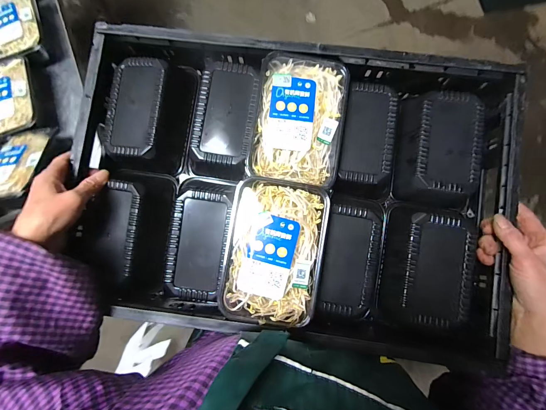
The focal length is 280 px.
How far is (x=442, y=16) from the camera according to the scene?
175.9 cm

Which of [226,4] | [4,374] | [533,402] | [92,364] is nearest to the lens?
[4,374]

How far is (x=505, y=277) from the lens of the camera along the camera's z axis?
0.354 m

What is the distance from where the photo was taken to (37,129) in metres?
0.619

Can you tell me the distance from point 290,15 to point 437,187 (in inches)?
68.48

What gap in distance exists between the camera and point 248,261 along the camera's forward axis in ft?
1.180

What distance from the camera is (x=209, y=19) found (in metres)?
1.685

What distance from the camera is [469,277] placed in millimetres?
373

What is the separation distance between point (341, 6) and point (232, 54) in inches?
69.35

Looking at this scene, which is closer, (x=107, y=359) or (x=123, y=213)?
(x=123, y=213)

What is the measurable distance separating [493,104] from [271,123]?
0.337 m

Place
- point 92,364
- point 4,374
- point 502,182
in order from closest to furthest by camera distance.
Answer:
point 4,374 < point 502,182 < point 92,364

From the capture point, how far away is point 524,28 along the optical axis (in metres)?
1.974

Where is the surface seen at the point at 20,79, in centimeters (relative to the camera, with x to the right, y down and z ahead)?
(-55.5, -27.6, 62.2)

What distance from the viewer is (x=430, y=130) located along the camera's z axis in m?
0.404

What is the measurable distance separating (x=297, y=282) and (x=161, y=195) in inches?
9.86

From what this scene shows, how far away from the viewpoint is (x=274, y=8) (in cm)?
174.2

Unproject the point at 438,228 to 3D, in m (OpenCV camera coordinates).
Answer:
(0.222, 0.032, 0.381)

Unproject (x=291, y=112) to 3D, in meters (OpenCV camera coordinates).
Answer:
(0.025, -0.127, 0.388)

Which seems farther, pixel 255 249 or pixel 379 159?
pixel 379 159

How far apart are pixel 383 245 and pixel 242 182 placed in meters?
0.241

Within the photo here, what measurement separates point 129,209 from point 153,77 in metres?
0.190

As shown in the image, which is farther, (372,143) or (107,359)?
(107,359)
